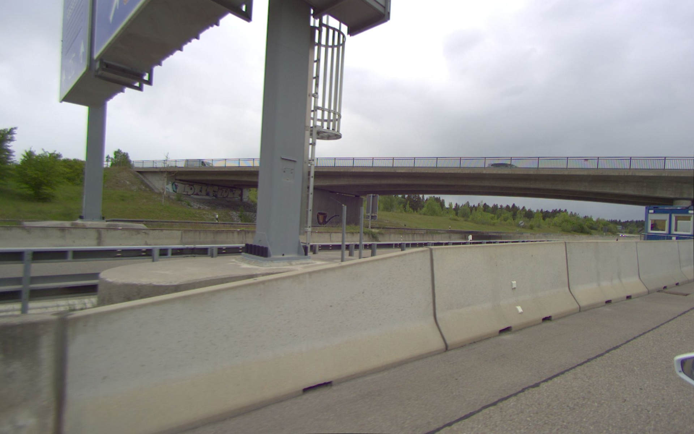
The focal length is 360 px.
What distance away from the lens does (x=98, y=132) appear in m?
16.3

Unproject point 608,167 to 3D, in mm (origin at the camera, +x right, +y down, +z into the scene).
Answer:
(24189, -4714, 33281)

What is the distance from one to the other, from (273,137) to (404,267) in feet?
9.82

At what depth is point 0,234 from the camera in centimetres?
1365

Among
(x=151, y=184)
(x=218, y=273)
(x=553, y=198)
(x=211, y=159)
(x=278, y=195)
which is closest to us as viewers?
(x=218, y=273)

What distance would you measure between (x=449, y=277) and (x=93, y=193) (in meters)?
17.7

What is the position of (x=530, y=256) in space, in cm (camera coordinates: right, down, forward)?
(286, 57, 563)

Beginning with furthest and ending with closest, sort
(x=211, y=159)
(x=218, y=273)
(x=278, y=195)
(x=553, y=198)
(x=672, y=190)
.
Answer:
(x=211, y=159) → (x=553, y=198) → (x=672, y=190) → (x=278, y=195) → (x=218, y=273)

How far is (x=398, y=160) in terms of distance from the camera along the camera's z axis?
41.0 meters

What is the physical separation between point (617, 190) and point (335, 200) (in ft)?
109

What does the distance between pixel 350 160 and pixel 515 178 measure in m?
18.7

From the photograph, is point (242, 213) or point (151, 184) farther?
point (151, 184)

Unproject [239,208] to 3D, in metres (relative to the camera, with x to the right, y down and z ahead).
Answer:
(-18.70, -1.90, 60.68)

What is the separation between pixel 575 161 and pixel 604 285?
108 ft

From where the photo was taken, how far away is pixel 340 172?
4490 centimetres

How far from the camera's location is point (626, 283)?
7785mm

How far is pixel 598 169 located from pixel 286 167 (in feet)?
122

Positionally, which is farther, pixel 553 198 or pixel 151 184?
pixel 151 184

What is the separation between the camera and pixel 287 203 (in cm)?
592

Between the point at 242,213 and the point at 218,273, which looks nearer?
the point at 218,273

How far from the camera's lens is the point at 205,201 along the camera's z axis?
5852cm

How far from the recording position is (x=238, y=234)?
20.7 m

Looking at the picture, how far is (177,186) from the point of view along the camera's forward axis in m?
57.9
